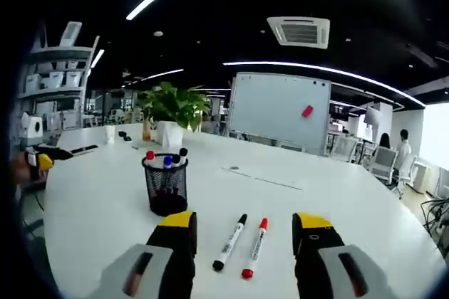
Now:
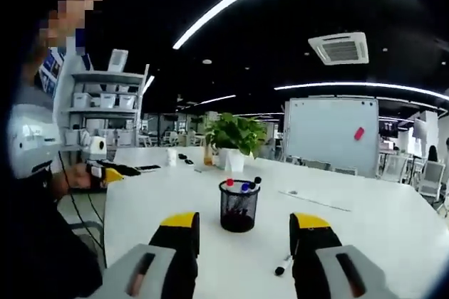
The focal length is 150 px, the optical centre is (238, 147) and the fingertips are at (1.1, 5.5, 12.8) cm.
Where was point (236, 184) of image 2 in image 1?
[158, 158]
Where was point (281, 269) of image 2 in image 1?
[220, 264]
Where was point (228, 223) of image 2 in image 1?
[157, 206]
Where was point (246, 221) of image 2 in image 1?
[178, 202]
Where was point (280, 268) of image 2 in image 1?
[218, 263]
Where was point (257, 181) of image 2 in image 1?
[183, 153]
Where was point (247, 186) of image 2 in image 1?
[170, 159]
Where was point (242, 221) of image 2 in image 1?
[174, 201]
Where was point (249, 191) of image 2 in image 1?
[173, 166]
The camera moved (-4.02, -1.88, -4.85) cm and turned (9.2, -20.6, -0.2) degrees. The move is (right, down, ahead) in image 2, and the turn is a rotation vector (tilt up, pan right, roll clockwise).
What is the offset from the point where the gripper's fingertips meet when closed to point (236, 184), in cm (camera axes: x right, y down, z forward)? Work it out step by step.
Same point in image 1: (158, 158)
Lens distortion: too large to triangulate
Estimated depth ≈ 29.5 cm
Right of the camera ≈ -0.5 cm
Down from the camera ≈ 7.5 cm
From the fingertips = (right, down, depth) − fingertips = (-0.5, 7.5, 29.5) − (1.1, 5.5, 12.8) = (-1.6, 2.0, 16.7) cm
If I closed now, would that point be between the fingertips? no
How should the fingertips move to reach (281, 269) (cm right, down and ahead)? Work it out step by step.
Same point in image 1: (220, 264)
Lens distortion: too large to triangulate
Estimated depth ≈ 16.7 cm
Right of the camera ≈ 6.7 cm
Down from the camera ≈ 18.9 cm
From the fingertips = (right, down, depth) − fingertips = (6.7, 18.9, 16.7) − (1.1, 5.5, 12.8) = (5.6, 13.4, 3.9) cm
If I closed now, would that point be between the fingertips? no
